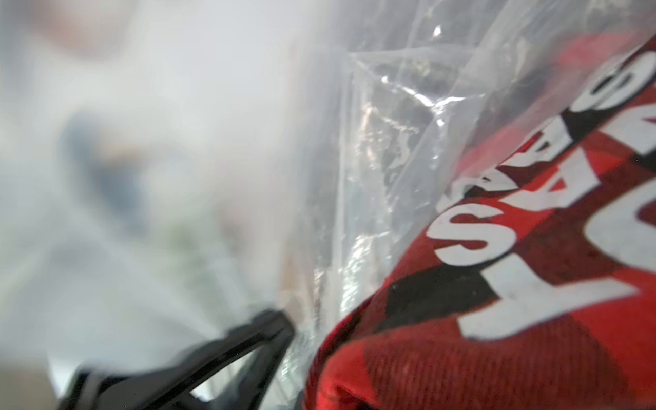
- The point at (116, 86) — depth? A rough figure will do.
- 494 mm.
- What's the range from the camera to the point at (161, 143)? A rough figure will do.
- 532 mm.
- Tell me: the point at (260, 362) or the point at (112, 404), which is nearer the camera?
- The point at (112, 404).
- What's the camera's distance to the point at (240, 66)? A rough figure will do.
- 564 mm.
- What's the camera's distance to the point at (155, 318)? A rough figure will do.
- 570 mm.
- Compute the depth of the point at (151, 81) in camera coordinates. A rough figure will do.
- 512 mm.
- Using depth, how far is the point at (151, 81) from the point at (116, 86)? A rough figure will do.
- 46 mm.
